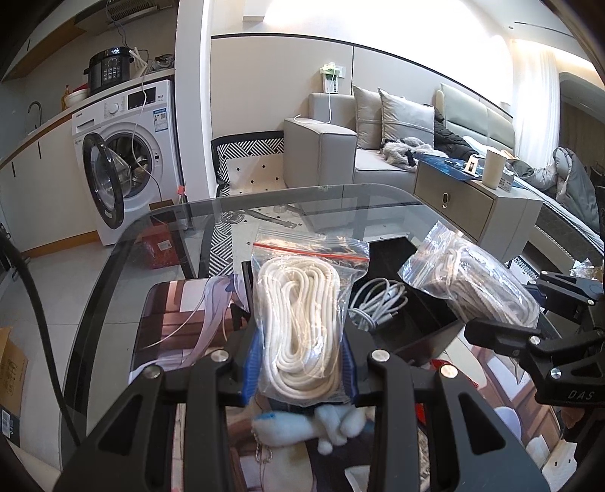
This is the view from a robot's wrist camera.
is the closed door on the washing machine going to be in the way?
The washing machine's door is actually open, not closed.

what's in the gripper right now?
It's holding a clear plastic bag with a bundle of white cord inside.

I'd like the distance from the camera to the black tray at pixel (397, 249). No need to be exact.
Approximately 24 cm.

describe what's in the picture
A gripper is over a glass table with bagged white cord and a black box, with a washing machine, a sofa and a bed in the room behind.

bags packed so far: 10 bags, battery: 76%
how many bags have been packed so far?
10 bags have been packed so far.

So is the white plush toy at pixel (332, 427) further from the camera than 26 cm, would you say?
no

